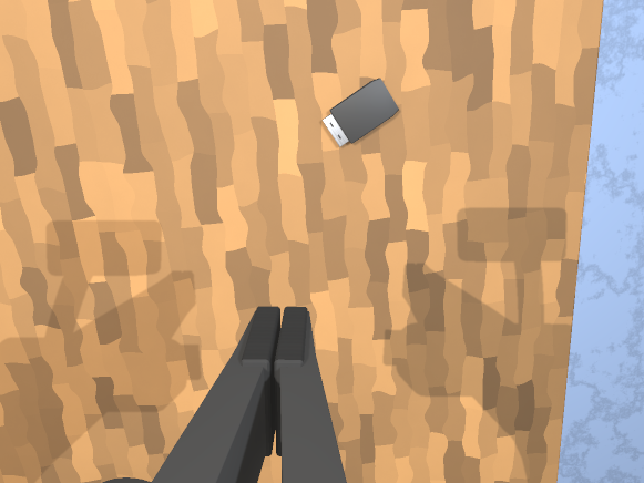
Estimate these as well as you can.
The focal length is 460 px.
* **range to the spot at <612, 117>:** 46.4 inches
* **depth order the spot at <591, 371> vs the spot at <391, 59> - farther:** the spot at <591, 371>
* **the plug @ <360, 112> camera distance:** 12.5 inches
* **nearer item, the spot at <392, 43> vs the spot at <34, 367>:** the spot at <392, 43>
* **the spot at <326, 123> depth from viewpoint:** 12.6 inches
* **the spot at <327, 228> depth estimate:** 13.8 inches
